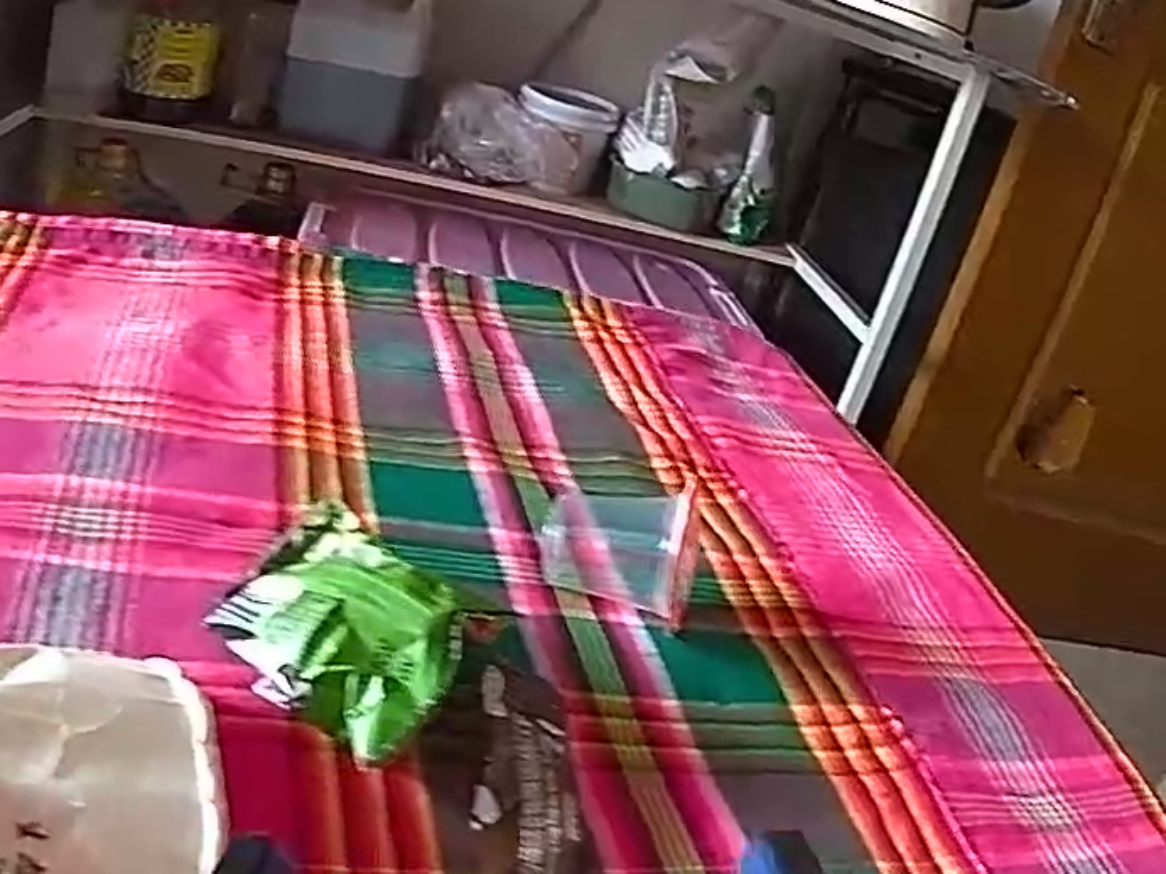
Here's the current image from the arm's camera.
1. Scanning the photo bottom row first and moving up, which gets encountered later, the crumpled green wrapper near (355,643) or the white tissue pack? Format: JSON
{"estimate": "the crumpled green wrapper"}
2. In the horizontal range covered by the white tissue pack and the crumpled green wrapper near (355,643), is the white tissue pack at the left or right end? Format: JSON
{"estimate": "left"}
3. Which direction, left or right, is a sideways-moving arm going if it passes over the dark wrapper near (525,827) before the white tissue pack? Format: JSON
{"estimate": "left"}
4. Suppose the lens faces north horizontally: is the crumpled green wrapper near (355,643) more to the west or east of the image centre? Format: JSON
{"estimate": "west"}
